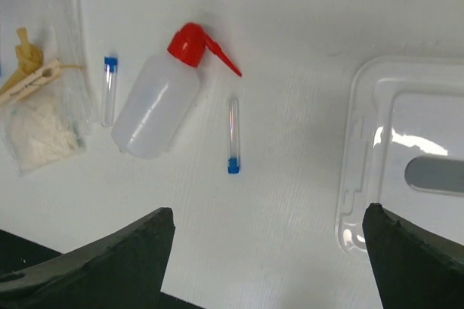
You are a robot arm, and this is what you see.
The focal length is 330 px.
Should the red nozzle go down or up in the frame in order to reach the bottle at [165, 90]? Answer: Down
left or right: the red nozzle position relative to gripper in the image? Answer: Left
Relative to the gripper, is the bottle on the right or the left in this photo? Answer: Left
